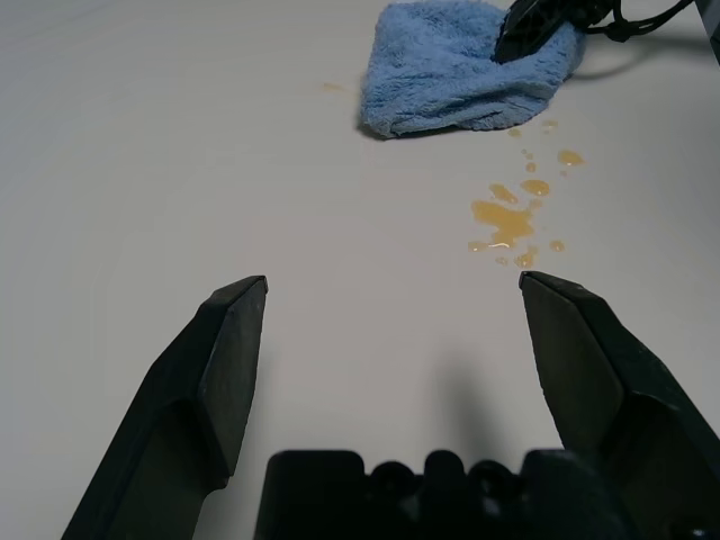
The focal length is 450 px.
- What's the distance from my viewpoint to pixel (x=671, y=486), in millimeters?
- around 72 mm
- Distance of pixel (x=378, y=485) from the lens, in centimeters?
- around 6.3 cm
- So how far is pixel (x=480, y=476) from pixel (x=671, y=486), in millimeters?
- around 36 mm
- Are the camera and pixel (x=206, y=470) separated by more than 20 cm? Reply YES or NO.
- NO
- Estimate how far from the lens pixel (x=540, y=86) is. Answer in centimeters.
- around 30.2 cm
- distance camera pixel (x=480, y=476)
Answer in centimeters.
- around 6.3 cm
